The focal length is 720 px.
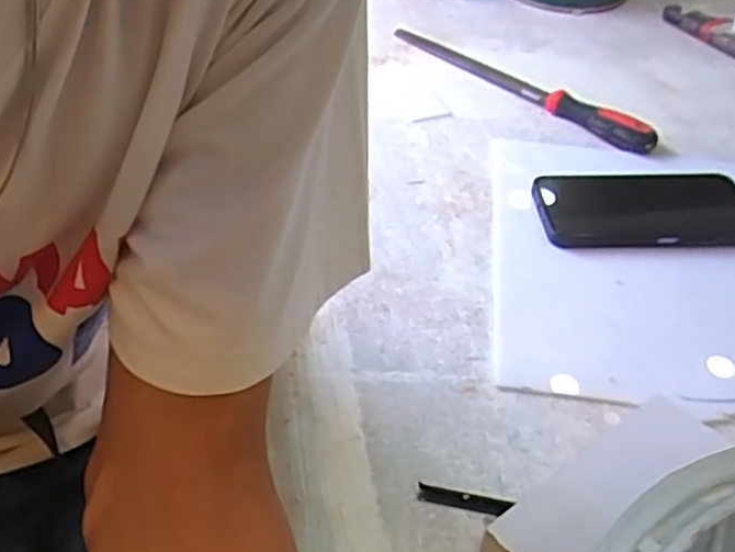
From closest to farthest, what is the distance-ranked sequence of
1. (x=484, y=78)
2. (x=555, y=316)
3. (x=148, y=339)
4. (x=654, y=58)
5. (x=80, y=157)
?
(x=80, y=157) < (x=148, y=339) < (x=555, y=316) < (x=484, y=78) < (x=654, y=58)

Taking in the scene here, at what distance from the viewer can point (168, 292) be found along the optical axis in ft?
0.811

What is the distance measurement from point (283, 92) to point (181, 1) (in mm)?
42

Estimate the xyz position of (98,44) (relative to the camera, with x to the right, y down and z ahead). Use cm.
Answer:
(-7.7, -6.6, 20.3)

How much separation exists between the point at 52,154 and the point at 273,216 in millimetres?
71

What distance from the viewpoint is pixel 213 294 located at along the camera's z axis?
0.247 m

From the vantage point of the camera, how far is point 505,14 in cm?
89.0

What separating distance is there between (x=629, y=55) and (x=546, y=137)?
271 mm

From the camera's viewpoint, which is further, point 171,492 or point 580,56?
point 580,56

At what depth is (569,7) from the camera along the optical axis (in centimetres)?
87.9

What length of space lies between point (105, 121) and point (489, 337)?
0.324 m

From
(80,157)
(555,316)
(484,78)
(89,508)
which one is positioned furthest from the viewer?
(484,78)

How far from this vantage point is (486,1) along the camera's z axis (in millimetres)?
917

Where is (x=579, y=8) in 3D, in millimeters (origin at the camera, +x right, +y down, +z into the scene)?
(260, -328, 877)

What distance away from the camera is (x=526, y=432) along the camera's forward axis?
1.412 feet

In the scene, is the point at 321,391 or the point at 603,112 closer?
the point at 321,391

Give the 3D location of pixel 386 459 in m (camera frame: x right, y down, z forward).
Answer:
(0.011, 0.106, 0.414)

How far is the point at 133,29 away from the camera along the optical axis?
0.206 m

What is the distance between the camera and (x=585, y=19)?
2.829 feet

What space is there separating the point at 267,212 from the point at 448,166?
1.350ft

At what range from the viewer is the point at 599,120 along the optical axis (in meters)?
0.667

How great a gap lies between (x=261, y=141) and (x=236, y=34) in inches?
1.34

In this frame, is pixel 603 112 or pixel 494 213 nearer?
pixel 494 213
